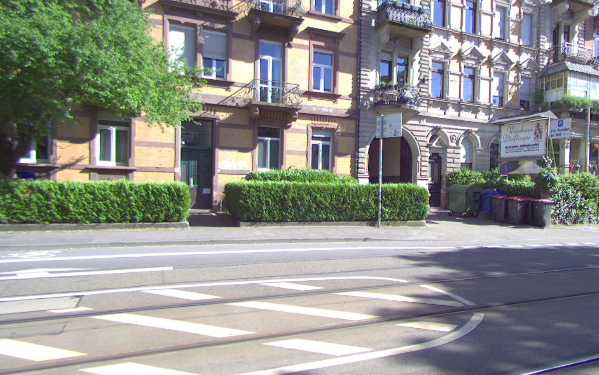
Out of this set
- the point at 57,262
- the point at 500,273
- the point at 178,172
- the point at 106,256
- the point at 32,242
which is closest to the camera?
the point at 500,273

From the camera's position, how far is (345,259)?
785 cm

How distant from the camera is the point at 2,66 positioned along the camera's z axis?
1092cm

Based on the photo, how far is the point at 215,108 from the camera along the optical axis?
58.7 ft

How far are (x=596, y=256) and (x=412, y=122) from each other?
1357 centimetres

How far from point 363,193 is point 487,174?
11.8m

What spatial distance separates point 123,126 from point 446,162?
15.8 metres

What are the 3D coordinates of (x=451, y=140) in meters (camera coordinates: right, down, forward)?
(8.47, -2.51, 22.18)

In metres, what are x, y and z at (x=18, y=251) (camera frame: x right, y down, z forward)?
(-5.72, 1.26, 9.04)

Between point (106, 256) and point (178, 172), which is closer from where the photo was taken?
point (106, 256)

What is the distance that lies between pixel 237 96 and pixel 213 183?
3.75m

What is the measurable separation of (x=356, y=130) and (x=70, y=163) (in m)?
12.0

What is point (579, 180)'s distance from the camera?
671 inches

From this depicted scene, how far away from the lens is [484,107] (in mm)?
22860

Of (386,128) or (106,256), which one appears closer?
(106,256)

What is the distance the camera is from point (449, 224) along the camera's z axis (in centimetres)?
1445

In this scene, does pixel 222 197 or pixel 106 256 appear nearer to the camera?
pixel 106 256

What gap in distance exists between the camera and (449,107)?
868 inches

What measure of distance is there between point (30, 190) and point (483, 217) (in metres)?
15.9

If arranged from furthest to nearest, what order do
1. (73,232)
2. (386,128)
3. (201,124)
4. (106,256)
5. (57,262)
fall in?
(201,124) > (386,128) > (73,232) > (106,256) > (57,262)

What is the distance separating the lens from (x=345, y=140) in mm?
19987

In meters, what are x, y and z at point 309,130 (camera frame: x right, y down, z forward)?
(0.52, -2.59, 19.55)

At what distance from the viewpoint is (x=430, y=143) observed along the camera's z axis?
71.3 feet
